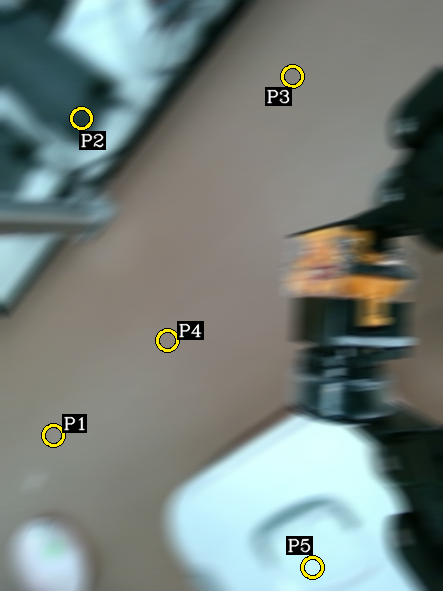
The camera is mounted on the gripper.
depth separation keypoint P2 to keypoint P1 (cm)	23
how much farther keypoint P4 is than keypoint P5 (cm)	20
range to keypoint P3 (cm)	46
